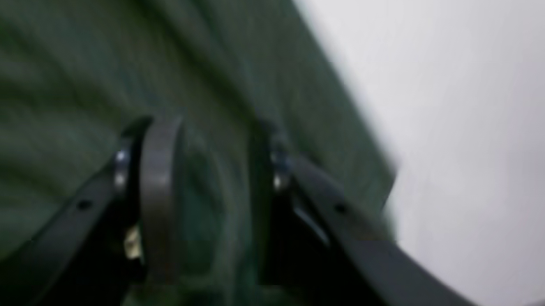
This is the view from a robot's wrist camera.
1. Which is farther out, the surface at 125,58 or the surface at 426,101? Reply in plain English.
My answer is the surface at 426,101.
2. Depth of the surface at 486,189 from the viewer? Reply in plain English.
Looks like 16.5cm.
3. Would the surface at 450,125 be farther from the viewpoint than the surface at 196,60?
yep
